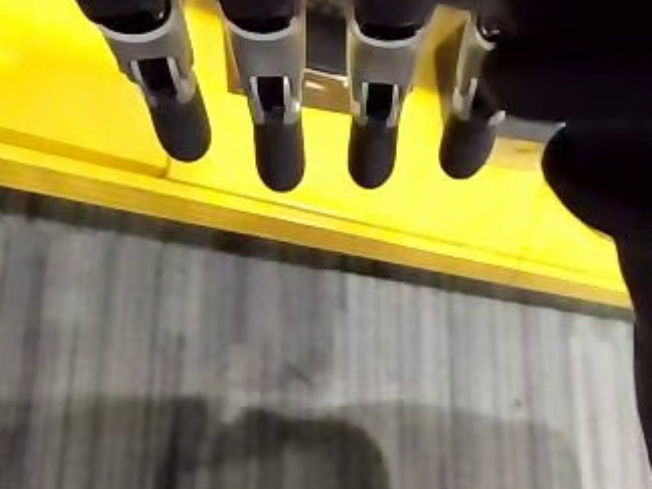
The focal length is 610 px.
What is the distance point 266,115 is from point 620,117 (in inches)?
5.02

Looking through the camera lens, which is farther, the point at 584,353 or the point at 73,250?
the point at 584,353

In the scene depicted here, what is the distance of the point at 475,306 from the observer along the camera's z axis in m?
0.726

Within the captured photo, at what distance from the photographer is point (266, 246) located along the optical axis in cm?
63.7

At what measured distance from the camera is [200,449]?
1.847 feet

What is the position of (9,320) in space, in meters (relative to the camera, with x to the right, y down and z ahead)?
(-0.257, 0.064, 0.538)

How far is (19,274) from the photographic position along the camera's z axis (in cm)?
54.9

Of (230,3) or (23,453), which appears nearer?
(230,3)

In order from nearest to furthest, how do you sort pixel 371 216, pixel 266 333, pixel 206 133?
1. pixel 206 133
2. pixel 371 216
3. pixel 266 333

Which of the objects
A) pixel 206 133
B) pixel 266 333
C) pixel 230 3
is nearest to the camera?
pixel 230 3

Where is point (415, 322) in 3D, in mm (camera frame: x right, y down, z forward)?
(102, 91, 687)

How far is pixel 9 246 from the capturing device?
0.553 metres

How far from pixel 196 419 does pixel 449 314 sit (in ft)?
1.008

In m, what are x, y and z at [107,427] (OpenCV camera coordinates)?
(-0.183, 0.157, 0.542)

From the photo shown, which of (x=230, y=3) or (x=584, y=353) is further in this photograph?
(x=584, y=353)

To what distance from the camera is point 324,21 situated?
423 millimetres

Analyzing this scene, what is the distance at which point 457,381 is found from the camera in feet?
2.255

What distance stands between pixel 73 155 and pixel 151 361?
23.7 centimetres

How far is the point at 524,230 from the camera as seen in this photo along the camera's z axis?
0.515 metres

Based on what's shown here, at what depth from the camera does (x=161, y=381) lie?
1.856 feet

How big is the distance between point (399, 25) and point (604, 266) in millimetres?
496

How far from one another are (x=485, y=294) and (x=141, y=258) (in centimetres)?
39.8

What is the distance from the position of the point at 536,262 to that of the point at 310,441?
0.920 feet
